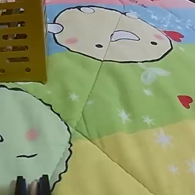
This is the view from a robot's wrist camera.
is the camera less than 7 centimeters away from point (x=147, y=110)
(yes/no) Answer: no
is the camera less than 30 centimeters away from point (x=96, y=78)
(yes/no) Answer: yes
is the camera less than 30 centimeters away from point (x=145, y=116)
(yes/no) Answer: yes
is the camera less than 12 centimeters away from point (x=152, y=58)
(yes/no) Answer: no
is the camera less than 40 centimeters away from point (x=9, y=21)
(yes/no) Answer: yes
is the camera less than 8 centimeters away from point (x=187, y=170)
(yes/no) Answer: no
